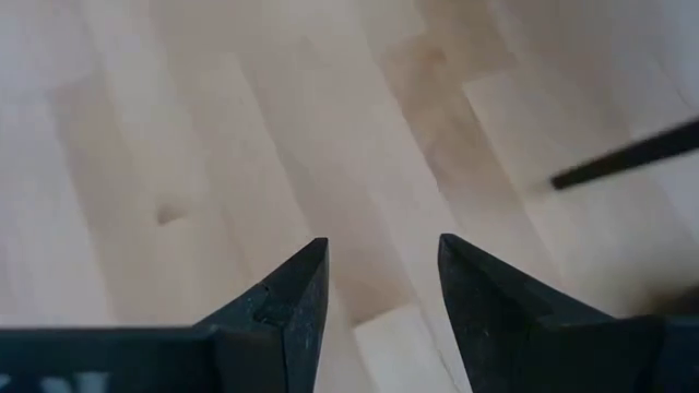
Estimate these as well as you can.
Could you estimate how far point (x=244, y=265) is from the camera? Give it in mm. Answer in a sentence. -> It's about 239 mm away.
So how far away from us is point (x=668, y=97) in this picture? Give it in mm. Tell me briefly. -> About 254 mm.
Straight-line distance, point (x=137, y=150) to point (x=615, y=309)? Give it in mm. Answer in a sentence. -> That's roughly 345 mm.
In this picture, how far from the camera is point (x=137, y=150)? Give it in mm. Answer in a sentence. -> It's about 253 mm away.
If you stretched a string from point (x=426, y=271) straight to point (x=668, y=97), how long would it be? Give it in mm. Tell me briefly. -> About 217 mm apart.
Depth to point (x=226, y=111), please. Give it in mm. Tell me briefly. -> Approximately 257 mm.
